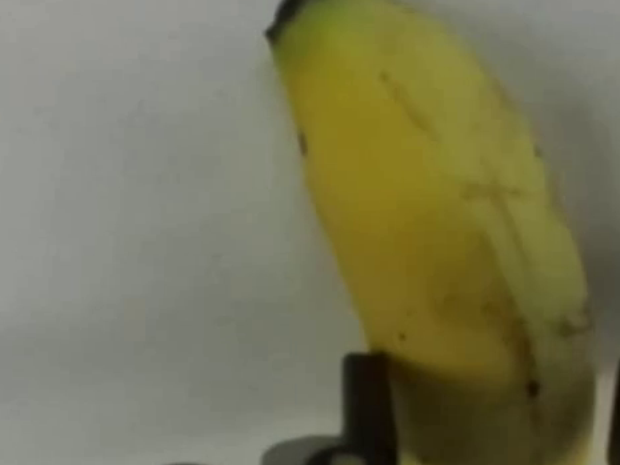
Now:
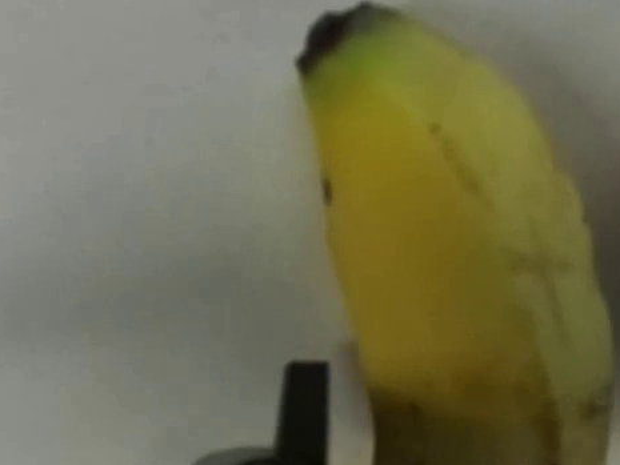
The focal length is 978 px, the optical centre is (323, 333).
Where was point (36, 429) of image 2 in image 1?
[83, 375]
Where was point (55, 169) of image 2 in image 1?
[125, 125]
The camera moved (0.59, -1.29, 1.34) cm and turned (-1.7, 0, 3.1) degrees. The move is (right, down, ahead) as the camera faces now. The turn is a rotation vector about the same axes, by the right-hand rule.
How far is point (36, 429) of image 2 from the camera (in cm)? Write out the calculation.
Match in image 1: (83, 375)
Lens distortion: small
With the camera's turn undone = (83, 375) rotated by (1.7, 0, -3.1) degrees = (85, 359)
Parallax in y = 359 − 429 = -70 px
Pixels from centre = 359 − 333 = 26 px
Depth = (focal length × move down − pixels from centre × move ahead) / parallax = (978 × (-1.29) − 26 × 1.34) / (-70) = (-1261.62 − 34.84) / (-70) = -1296.46 / (-70) = 18.5 cm
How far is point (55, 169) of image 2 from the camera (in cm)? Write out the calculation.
Match in image 1: (125, 125)
Lens distortion: small
With the camera's turn undone = (125, 125) rotated by (1.7, 0, -3.1) degrees = (112, 106)
Parallax in y = 106 − 169 = -63 px
Pixels from centre = 106 − 333 = -227 px
Depth = (focal length × move down − pixels from centre × move ahead) / parallax = (978 × (-1.29) − (-227) × 1.34) / (-63) = (-1261.62 − (-304.18)) / (-63) = -957.44 / (-63) = 15.2 cm
